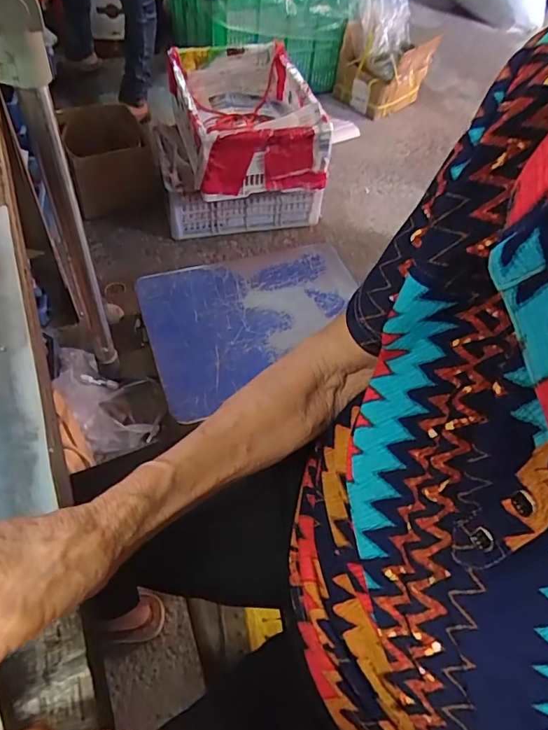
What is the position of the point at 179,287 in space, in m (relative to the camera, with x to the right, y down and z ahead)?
(-0.221, -0.182, 1.148)

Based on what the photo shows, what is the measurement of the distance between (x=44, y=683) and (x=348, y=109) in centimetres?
200.6

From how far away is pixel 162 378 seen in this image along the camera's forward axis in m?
1.001

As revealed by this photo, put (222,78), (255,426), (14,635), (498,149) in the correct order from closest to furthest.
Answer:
(14,635)
(498,149)
(255,426)
(222,78)

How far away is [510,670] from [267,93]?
1.512 m

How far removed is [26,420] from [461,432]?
26.9cm

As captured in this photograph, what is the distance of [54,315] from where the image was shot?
125.9 centimetres

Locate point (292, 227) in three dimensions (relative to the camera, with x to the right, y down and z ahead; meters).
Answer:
(0.056, -0.415, 1.493)

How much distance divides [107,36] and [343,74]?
1.061 meters

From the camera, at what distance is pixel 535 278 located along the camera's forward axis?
192mm

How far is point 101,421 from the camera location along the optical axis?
101.2 centimetres

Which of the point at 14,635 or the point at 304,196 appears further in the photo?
the point at 304,196

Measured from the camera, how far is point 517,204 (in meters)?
0.214

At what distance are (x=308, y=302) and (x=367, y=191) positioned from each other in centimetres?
65.6

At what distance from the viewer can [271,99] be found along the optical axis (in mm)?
1443

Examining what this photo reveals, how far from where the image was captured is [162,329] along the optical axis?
3.549 feet

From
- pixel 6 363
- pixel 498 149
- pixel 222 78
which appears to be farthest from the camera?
pixel 222 78

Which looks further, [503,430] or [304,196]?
[304,196]

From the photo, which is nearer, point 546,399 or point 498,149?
point 546,399

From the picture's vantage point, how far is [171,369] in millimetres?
1014

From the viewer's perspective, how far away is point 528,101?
21.4 centimetres

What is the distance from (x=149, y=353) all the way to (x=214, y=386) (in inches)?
9.97

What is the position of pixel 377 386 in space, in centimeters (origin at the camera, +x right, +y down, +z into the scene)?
(6.3, 1.3, 30.7)
